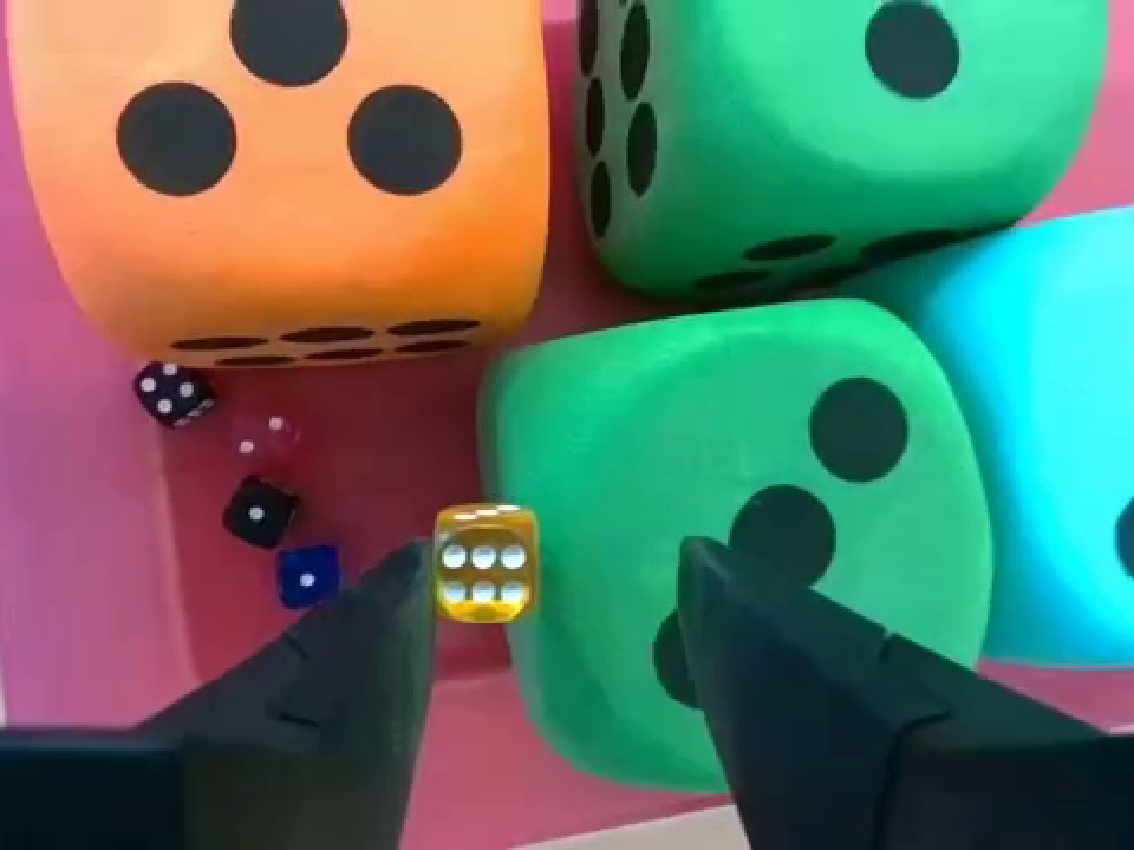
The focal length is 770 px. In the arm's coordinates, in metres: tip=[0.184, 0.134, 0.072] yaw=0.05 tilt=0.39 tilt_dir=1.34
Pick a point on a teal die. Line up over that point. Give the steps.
Teal die: at (1116, 449)
Where the gripper would land: (554, 558)
Gap right in the image: about 0.095 m
Gap up in the image: about 0.016 m
Image right, in the arm's axes = (cos(yaw), sin(yaw)) = (cos(0.05), sin(0.05)) = (0.999, 0.050)
Image up, in the arm's axes = (-sin(yaw), cos(yaw)) = (-0.050, 0.999)
Move = gap right * image right + gap up * image up = 0.095 * (0.999, 0.050) + 0.016 * (-0.050, 0.999) = (0.094, 0.021) m
New position = tip + move = (0.184, 0.134) + (0.094, 0.021) = (0.278, 0.155) m
Length of the move = sqrt(0.094^2 + 0.021^2) = 0.096 m
Lined up before the move (within 0.02 m)? 0.096 >= 0.02, so no
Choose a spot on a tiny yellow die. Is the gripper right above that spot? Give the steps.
Tiny yellow die: at (485, 567)
Where the gripper would land: (554, 558)
Gap right in the image: about -0.011 m
Gap up in the image: about 0.000 m
Image right, in the arm's axes = (cos(yaw), sin(yaw)) = (cos(0.05), sin(0.05)) = (0.999, 0.050)
Image up, in the arm's axes = (-sin(yaw), cos(yaw)) = (-0.050, 0.999)
Move = gap right * image right + gap up * image up = -0.011 * (0.999, 0.050) + 0.000 * (-0.050, 0.999) = (-0.011, -0.001) m
New position = tip + move = (0.184, 0.134) + (-0.011, -0.001) = (0.173, 0.133) m
Length of the move = sqrt((-0.011)^2 + (-0.001)^2) = 0.011 m
Lined up (within 0.02 m)? 0.011 < 0.02, so yes
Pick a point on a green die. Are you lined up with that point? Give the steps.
Green die: at (747, 511)
Where the gripper would land: (554, 558)
Gap right in the image: about 0.030 m
Gap up in the image: about 0.006 m
Image right, in the arm's axes = (cos(yaw), sin(yaw)) = (cos(0.05), sin(0.05)) = (0.999, 0.050)
Image up, in the arm's axes = (-sin(yaw), cos(yaw)) = (-0.050, 0.999)
Move = gap right * image right + gap up * image up = 0.030 * (0.999, 0.050) + 0.006 * (-0.050, 0.999) = (0.030, 0.007) m
New position = tip + move = (0.184, 0.134) + (0.030, 0.007) = (0.214, 0.141) m
Length of the move = sqrt(0.030^2 + 0.007^2) = 0.031 m
Lined up (within 0.02 m)? 0.031 >= 0.02, so no
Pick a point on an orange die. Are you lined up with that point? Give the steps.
Orange die: at (287, 164)
Where the gripper would land: (554, 558)
Gap right in the image: about -0.039 m
Gap up in the image: about 0.058 m
Image right, in the arm's axes = (cos(yaw), sin(yaw)) = (cos(0.05), sin(0.05)) = (0.999, 0.050)
Image up, in the arm's axes = (-sin(yaw), cos(yaw)) = (-0.050, 0.999)
Move = gap right * image right + gap up * image up = -0.039 * (0.999, 0.050) + 0.058 * (-0.050, 0.999) = (-0.042, 0.056) m
New position = tip + move = (0.184, 0.134) + (-0.042, 0.056) = (0.142, 0.190) m
Length of the move = sqrt((-0.042)^2 + 0.056^2) = 0.070 m
Lined up (within 0.02 m)? 0.070 >= 0.02, so no
